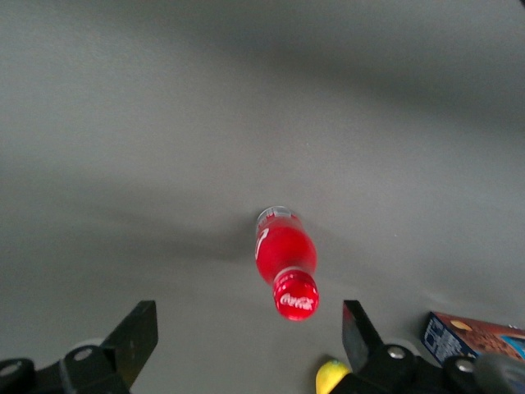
When the bottle near (288, 261) and the yellow lemon near (331, 375) are compared by distance to the fingertips, the closer is the bottle.
Horizontally, the red cookie box near (472, 338) is offset from the gripper to the right.
The red cookie box near (472, 338) appears at a camera distance of 13.5 inches.
